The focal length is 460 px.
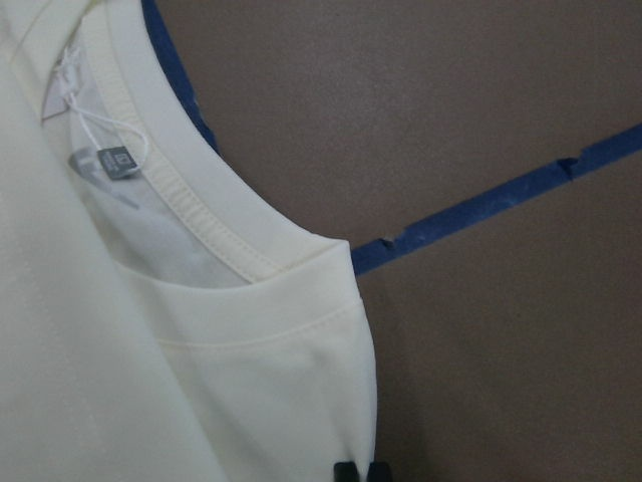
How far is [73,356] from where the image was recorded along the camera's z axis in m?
0.165

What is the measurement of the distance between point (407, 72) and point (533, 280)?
0.102m

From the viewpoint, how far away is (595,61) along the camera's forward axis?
0.661 ft

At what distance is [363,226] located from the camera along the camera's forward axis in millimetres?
182

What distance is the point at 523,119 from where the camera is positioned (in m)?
0.194

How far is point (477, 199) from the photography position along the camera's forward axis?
184 mm

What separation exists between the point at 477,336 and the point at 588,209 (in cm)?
6.8

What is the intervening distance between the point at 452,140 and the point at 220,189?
0.320ft

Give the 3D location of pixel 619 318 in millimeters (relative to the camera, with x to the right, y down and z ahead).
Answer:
(108, 29, 168)

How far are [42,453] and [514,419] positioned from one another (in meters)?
0.163

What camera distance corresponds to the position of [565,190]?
18.3 cm

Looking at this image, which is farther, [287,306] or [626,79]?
[626,79]

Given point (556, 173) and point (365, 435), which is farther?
point (556, 173)

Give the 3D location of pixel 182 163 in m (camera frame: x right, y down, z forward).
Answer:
(-0.058, -0.032, 0.192)

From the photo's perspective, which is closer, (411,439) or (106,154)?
(411,439)

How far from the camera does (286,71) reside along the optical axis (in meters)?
0.206

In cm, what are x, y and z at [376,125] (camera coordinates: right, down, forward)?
(2.3, -4.8, 19.5)

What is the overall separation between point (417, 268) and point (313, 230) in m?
0.043

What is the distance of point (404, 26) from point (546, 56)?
0.208 feet

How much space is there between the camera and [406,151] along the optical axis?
191 millimetres

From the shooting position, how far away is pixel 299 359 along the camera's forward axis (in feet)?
0.541
